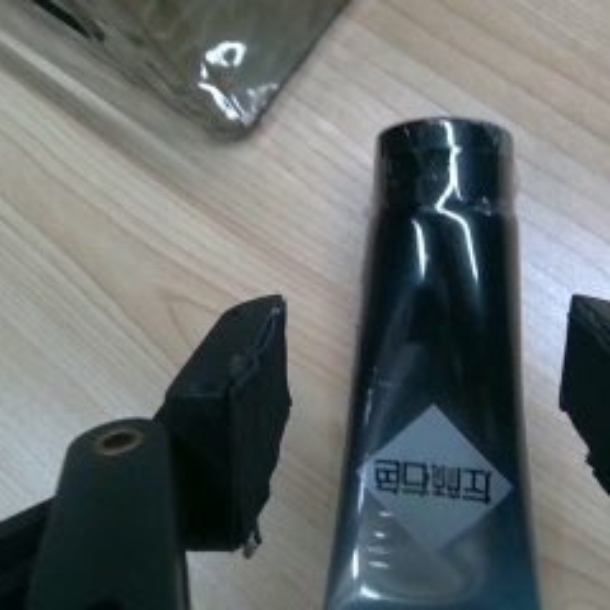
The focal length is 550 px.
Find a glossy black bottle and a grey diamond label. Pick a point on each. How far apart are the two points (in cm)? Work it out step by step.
Glossy black bottle: at (433, 537), depth ≈ 11.9 cm
Grey diamond label: at (433, 481), depth ≈ 12.0 cm
Offset across the image ≈ 1.2 cm
Depth offset = 12.0 − 11.9 = 0.1 cm
Total distance = √(offset across the image² + depth offset²) = √(1.2² + 0.1²) = 1.2 cm
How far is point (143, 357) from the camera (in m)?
0.175
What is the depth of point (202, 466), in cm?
7.2
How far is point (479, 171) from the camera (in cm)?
12.8
